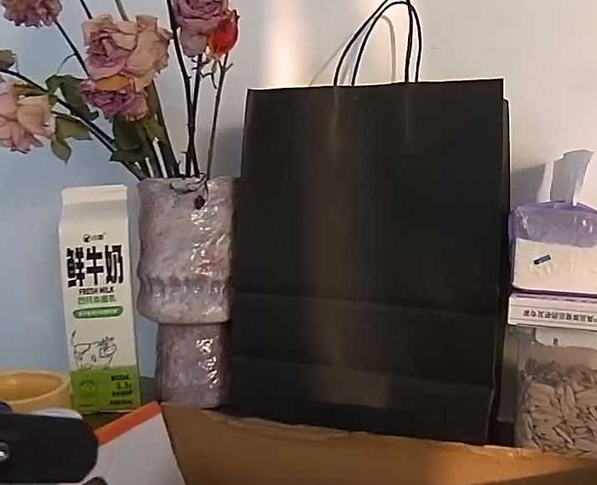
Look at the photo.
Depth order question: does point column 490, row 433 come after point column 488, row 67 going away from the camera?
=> No
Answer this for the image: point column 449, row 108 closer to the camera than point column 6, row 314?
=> Yes
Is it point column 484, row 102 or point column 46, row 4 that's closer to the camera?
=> point column 484, row 102
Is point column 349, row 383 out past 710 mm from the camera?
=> No
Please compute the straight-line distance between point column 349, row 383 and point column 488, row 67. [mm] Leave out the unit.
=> 352
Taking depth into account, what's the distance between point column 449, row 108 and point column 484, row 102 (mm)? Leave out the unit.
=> 33
